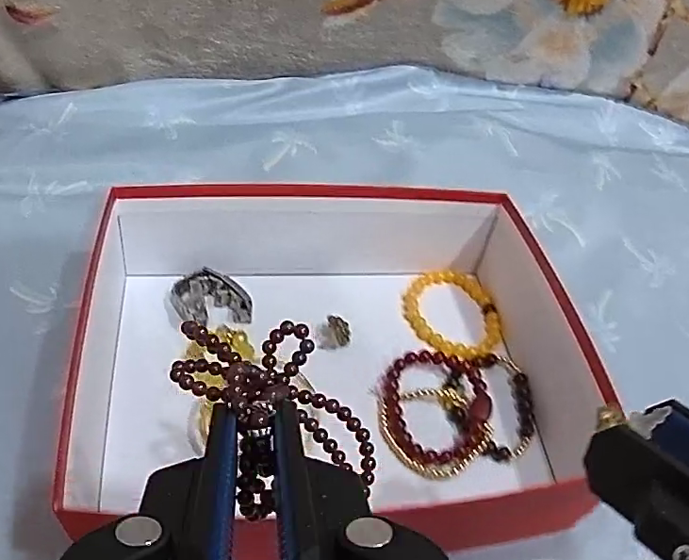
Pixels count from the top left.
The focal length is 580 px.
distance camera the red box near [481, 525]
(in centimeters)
21.7 cm
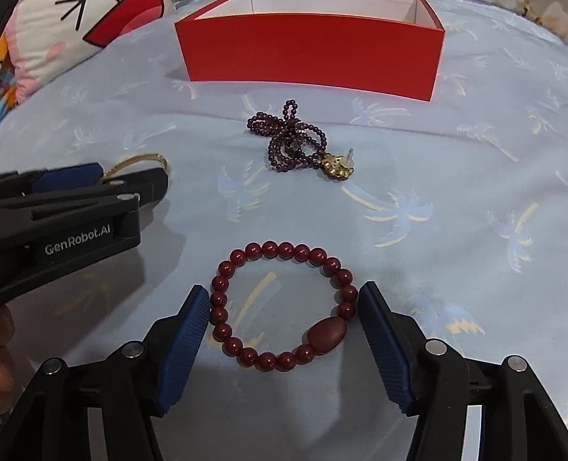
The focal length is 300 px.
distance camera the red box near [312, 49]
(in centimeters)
20.3 cm
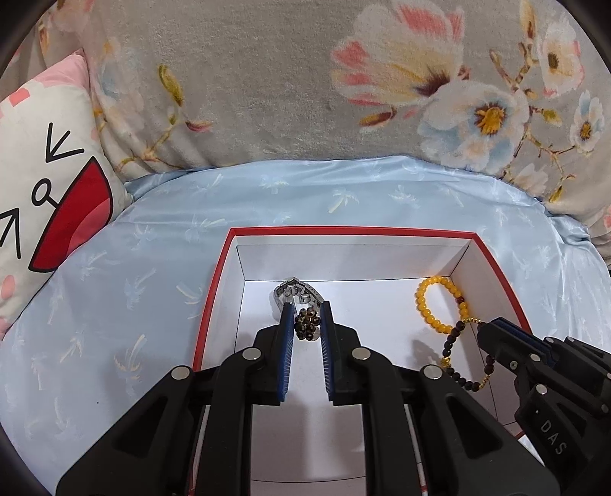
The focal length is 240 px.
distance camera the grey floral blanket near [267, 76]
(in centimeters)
24.0 cm
